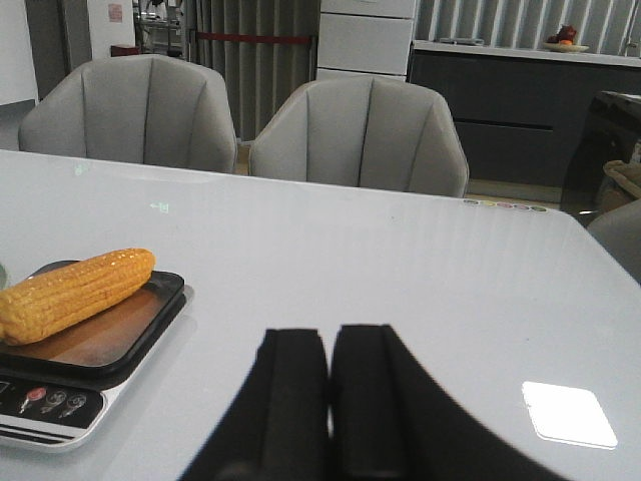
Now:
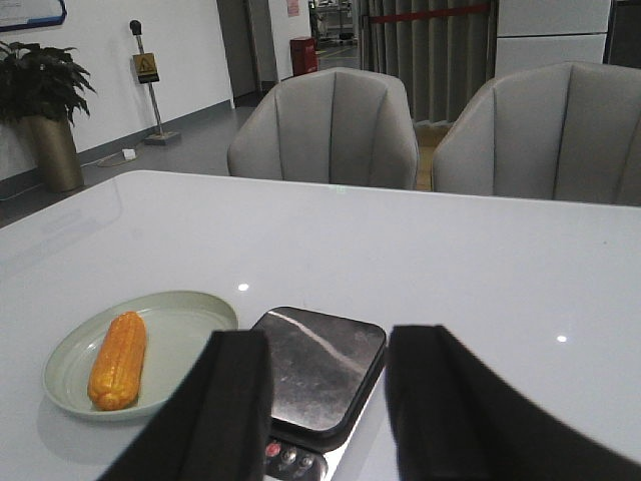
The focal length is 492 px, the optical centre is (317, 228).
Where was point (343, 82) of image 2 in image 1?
[160, 69]
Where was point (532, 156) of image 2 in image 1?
[340, 157]
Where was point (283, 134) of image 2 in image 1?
[91, 117]
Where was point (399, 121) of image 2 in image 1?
[218, 112]
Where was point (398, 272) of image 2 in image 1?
[206, 238]
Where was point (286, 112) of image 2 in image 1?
[95, 93]
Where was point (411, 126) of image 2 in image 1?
[231, 122]
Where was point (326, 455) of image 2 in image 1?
[103, 392]
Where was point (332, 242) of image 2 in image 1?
[136, 212]
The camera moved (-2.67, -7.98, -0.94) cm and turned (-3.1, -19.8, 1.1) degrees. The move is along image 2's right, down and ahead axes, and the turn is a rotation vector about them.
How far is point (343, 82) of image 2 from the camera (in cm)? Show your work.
Same point in image 1: (160, 69)
Lens distortion: small
Corrected for the turn = (160, 69) rotated by (3.1, 19.8, -1.1) degrees = (331, 49)
Disparity in y = 49 - 82 = -33 px
Pixels from centre = 49 - 228 = -179 px
Depth = (focal length · move down - pixels from centre · move ahead) / disparity = (492 · (-7.98) - (-179) · (-0.94)) / (-33) = (-3926.16 - 168.26) / (-33) = -4094.42 / (-33) = 124.1 cm
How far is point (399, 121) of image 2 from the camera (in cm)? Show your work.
Same point in image 1: (218, 112)
Lens distortion: small
Corrected for the turn = (218, 112) rotated by (3.1, 19.8, -1.1) degrees = (387, 85)
Disparity in y = 85 - 121 = -36 px
Pixels from centre = 85 - 228 = -143 px
Depth = (focal length · move down - pixels from centre · move ahead) / disparity = (492 · (-7.98) - (-143) · (-0.94)) / (-36) = (-3926.16 - 134.42) / (-36) = -4060.58 / (-36) = 112.8 cm
